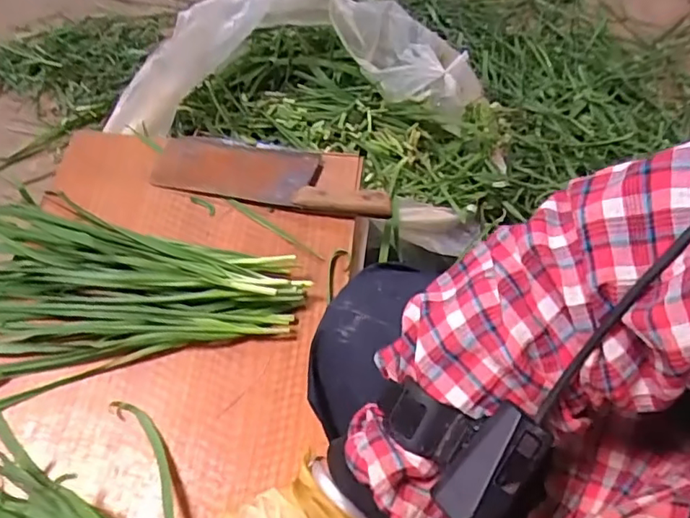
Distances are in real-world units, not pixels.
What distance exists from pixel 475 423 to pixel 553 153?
0.685 meters

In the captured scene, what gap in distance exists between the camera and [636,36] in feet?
4.289

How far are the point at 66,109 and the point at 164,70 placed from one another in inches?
18.65

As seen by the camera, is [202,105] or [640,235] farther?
[202,105]

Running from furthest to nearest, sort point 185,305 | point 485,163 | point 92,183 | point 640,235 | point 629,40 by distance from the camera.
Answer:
point 629,40
point 485,163
point 92,183
point 185,305
point 640,235

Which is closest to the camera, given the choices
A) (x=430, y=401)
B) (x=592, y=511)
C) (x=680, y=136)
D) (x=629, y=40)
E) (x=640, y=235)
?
(x=640, y=235)

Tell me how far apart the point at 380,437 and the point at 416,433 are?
0.022 metres

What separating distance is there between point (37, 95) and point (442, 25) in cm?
89.7

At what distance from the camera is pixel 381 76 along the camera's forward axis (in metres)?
0.859

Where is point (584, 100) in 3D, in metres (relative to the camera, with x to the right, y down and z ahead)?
(0.472, -0.312, 1.111)

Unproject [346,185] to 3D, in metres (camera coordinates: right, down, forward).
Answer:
(0.001, -0.083, 0.643)

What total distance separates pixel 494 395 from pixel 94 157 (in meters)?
0.555

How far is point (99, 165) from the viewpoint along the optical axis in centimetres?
67.0

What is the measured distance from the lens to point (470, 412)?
1.075 feet

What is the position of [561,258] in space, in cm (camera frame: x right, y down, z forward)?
(11.3, 0.0, 29.7)

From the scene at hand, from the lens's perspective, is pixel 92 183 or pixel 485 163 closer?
pixel 92 183

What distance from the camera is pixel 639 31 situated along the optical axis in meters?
1.328

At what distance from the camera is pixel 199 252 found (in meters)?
0.584

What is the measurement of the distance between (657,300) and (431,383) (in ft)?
0.429

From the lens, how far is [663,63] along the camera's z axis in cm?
123.1

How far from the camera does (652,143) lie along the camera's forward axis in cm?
105.9

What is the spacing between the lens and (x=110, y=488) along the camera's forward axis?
1.609 ft
